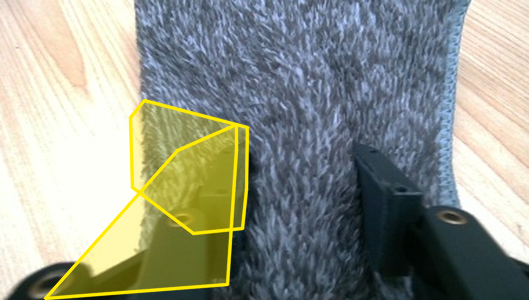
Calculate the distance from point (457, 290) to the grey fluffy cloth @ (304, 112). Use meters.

0.070 m

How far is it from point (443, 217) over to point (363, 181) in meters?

0.024 m

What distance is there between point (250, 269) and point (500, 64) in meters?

0.149 m

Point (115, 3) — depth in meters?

0.163 m

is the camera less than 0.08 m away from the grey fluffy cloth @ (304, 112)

no

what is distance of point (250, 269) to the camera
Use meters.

0.084 m

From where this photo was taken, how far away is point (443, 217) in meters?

0.065 m

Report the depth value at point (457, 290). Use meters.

0.049 m

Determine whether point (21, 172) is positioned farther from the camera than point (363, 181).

yes

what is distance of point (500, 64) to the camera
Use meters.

0.139 m

